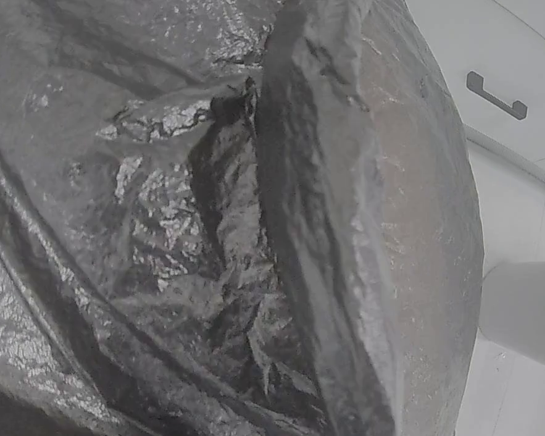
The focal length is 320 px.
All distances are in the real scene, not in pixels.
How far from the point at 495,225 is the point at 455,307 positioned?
1.986 ft

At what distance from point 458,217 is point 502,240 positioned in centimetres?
60.6

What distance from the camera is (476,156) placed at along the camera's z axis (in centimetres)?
58.8

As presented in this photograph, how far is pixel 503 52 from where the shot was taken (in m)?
0.297

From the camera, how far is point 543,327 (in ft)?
1.120

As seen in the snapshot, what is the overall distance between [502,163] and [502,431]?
2.129ft

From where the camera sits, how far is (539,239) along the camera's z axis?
0.575 metres

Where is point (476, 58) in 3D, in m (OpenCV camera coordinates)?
(0.230, -0.210, 0.330)

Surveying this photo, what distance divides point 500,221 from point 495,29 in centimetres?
44.6

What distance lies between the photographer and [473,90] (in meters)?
0.362

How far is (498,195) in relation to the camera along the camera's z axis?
579 mm

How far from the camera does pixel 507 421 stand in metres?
0.512

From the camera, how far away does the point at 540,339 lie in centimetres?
34.8

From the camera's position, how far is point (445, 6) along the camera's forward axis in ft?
0.929

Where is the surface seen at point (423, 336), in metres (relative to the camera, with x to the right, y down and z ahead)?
(0.053, 0.042, 0.100)

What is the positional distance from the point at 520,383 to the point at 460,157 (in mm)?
745

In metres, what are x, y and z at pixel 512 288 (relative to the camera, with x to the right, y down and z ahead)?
(0.416, 0.112, 0.446)
